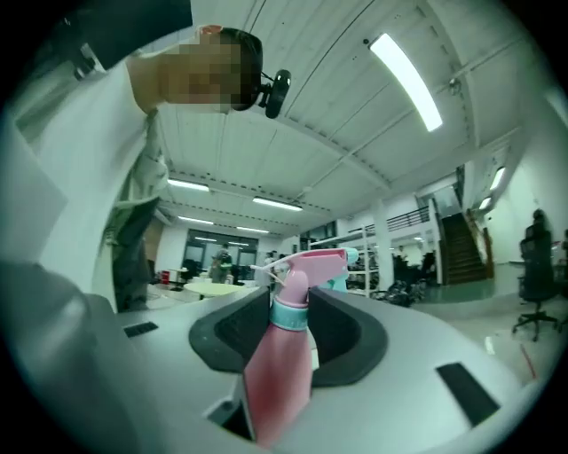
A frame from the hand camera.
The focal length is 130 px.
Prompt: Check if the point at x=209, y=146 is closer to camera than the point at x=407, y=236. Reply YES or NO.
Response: YES

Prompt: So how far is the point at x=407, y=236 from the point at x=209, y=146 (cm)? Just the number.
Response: 563

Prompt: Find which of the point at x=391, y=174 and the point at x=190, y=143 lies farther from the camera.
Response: point at x=391, y=174

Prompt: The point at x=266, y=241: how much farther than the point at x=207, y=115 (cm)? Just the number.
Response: 380

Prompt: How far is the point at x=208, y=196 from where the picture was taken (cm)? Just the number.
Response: 330

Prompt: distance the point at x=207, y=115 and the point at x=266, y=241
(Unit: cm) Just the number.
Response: 438

